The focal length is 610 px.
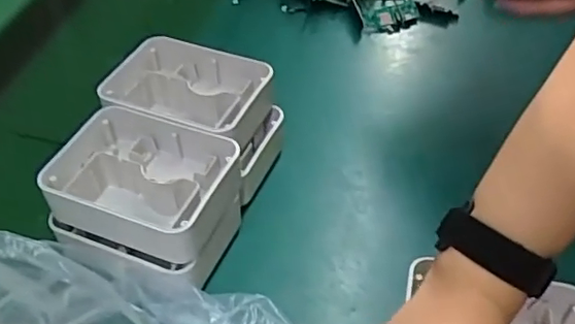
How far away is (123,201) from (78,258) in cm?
5.3

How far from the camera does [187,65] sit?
0.562m

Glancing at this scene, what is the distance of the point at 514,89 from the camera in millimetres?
691

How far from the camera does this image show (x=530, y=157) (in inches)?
13.44

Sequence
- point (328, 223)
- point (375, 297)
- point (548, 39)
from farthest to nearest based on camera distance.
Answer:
point (548, 39) > point (328, 223) > point (375, 297)

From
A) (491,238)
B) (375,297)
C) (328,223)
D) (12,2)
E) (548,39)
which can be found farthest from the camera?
(12,2)

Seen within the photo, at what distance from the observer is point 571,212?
1.078ft

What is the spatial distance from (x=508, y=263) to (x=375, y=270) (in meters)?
0.171

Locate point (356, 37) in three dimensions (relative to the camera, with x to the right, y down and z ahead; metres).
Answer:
(0.079, -0.143, 0.701)

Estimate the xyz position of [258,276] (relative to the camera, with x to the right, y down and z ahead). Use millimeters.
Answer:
(-23, 89, 476)

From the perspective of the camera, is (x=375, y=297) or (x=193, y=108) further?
(x=193, y=108)

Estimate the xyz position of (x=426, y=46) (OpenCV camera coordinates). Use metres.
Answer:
(0.160, -0.133, 0.705)

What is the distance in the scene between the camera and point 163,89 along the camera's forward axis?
52.7 centimetres

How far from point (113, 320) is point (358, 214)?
22.2 cm

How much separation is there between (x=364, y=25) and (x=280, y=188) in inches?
10.32

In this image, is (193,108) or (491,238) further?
(193,108)

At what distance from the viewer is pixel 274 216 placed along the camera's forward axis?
1.719 feet

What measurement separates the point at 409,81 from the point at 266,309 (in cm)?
37.7

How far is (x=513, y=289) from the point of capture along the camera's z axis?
0.337 m

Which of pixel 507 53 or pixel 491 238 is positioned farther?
pixel 507 53

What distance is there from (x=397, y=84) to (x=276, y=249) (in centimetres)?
28.8

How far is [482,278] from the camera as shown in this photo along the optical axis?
337 millimetres

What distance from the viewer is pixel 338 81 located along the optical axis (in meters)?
0.690
